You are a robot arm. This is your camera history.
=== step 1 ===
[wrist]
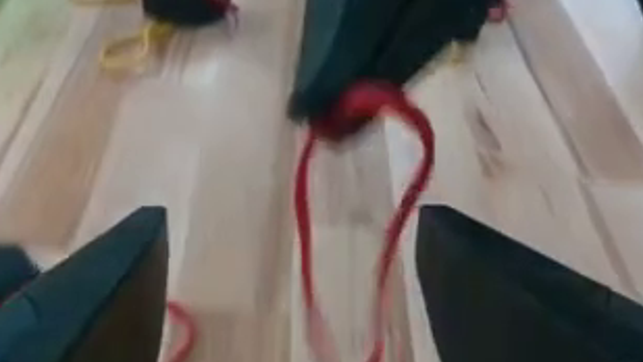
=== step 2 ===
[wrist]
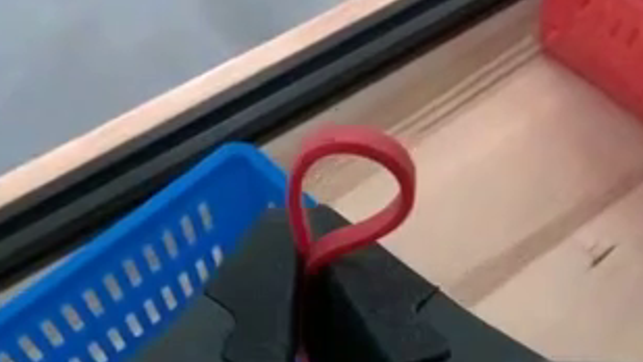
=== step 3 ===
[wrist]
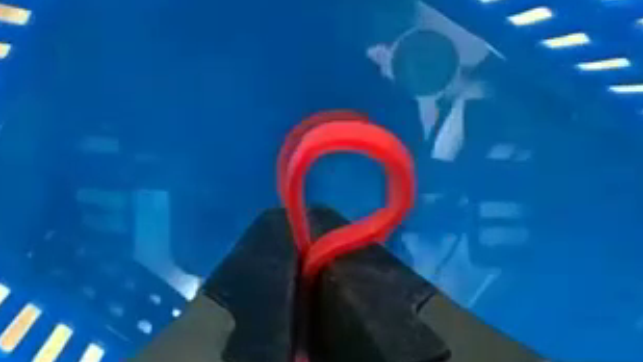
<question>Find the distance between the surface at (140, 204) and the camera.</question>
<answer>It's about 0.126 m away.</answer>
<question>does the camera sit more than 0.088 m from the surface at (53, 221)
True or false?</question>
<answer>true</answer>
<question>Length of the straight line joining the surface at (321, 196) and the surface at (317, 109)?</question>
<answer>About 0.016 m.</answer>
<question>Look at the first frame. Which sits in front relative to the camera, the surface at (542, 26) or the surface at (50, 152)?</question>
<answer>Going with the surface at (50, 152).</answer>
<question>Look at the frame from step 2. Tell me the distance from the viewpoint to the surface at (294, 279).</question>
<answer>Around 0.080 m.</answer>
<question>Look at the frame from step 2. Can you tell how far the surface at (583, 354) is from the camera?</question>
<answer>Depth: 0.239 m.</answer>
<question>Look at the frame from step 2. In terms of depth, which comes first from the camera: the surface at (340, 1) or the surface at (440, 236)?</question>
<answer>The surface at (440, 236) is closer to the camera.</answer>
